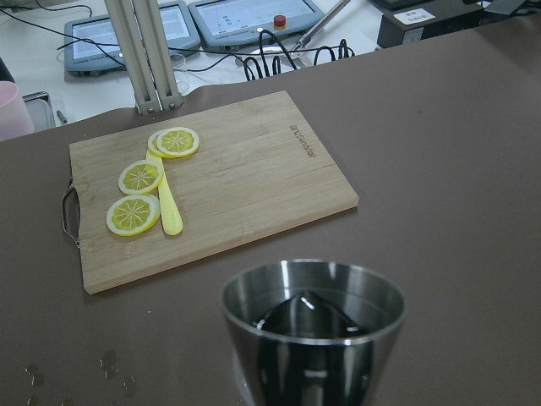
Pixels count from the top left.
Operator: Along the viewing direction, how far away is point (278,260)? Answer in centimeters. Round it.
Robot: Estimated at 45 cm.
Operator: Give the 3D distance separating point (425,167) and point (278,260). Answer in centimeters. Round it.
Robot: Just about 25 cm.
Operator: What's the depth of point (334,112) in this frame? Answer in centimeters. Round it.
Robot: Around 61 cm.
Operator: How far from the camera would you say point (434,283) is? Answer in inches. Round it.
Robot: The camera is 17 in from point (434,283).
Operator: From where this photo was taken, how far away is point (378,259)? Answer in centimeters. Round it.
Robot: 45 cm, roughly.
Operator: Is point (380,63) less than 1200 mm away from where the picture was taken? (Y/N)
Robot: Y.
